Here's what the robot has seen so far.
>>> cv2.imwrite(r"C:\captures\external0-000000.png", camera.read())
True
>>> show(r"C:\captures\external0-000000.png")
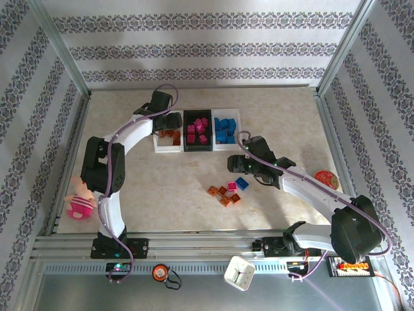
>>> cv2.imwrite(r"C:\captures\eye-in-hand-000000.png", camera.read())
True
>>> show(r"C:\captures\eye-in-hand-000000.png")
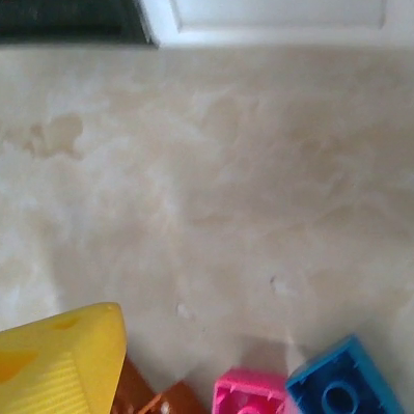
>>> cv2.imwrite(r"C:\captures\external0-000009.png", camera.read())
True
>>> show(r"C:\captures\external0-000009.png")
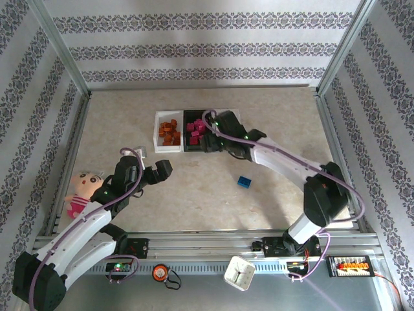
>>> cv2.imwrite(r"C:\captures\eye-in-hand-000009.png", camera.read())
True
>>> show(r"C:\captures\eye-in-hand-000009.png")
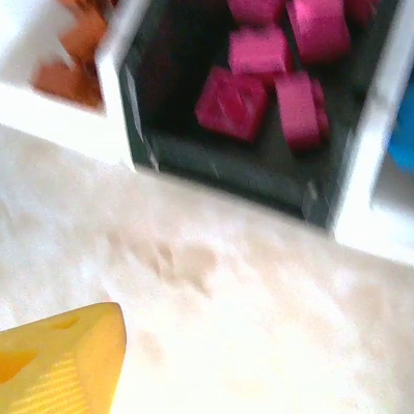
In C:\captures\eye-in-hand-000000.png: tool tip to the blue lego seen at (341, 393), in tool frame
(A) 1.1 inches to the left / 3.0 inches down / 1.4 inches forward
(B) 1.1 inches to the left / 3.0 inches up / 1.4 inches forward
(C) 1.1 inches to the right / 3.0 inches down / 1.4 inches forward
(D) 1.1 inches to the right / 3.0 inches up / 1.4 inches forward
C
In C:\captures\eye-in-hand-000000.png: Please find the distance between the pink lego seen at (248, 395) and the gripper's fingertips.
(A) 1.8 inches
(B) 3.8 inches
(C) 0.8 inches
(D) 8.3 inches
B
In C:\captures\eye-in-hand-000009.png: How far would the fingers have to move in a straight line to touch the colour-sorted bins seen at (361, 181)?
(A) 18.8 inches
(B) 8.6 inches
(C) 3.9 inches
C
